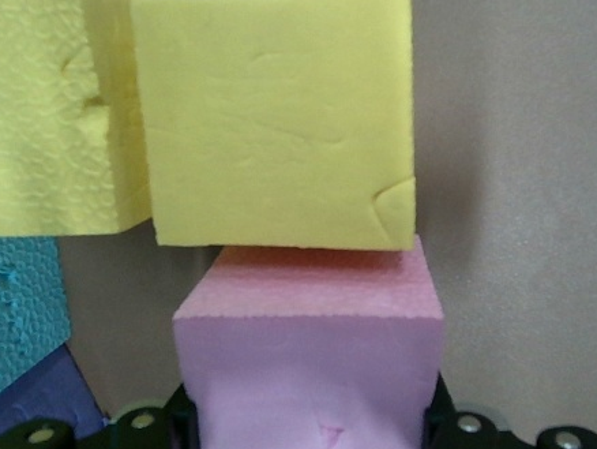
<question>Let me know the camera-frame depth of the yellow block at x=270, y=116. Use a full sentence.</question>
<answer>From where the picture was taken, the yellow block at x=270, y=116 is about 0.116 meters away.</answer>
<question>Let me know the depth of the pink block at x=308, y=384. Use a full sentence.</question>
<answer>From where the picture was taken, the pink block at x=308, y=384 is about 0.123 meters away.</answer>
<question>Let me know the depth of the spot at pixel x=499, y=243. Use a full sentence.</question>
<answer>From where the picture was taken, the spot at pixel x=499, y=243 is about 0.175 meters away.</answer>
